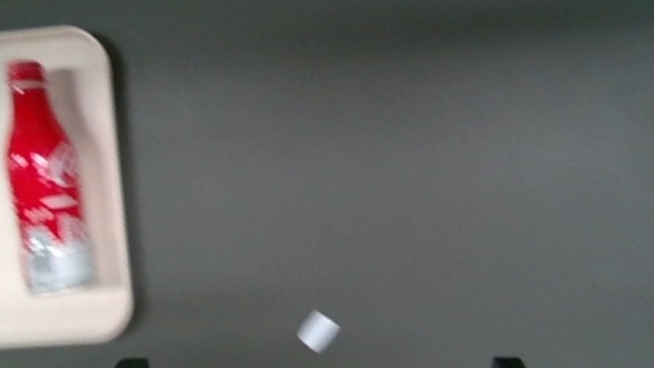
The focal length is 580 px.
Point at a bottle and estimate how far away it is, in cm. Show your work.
Pixel: (41, 158)
Edges: (24, 61), (62, 289)
Size in the image = sqrt((62 - 24)**2 + (289 - 61)**2) = 231 px
Physical size ~ 19.3 cm
Depth = focal length * physical size / size in the image = 580 * 19.3 / 231 = 48.5 cm
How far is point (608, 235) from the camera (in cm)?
47.7
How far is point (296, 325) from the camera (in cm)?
49.2
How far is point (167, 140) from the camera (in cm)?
50.3
